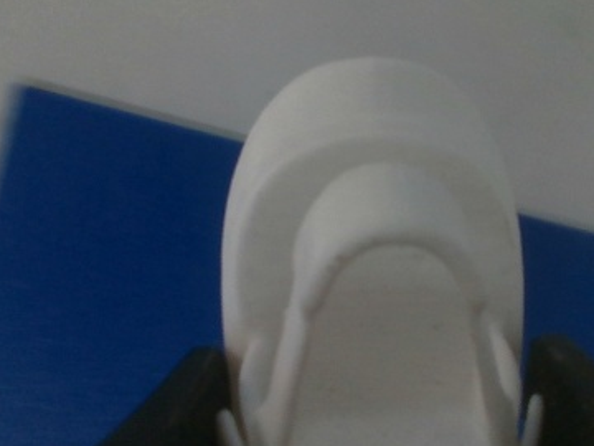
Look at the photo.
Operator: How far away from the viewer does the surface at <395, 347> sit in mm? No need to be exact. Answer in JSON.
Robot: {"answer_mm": 116}
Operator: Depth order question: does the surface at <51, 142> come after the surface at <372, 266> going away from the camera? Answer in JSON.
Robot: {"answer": true}
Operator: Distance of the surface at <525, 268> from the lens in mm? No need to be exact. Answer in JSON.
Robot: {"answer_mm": 185}
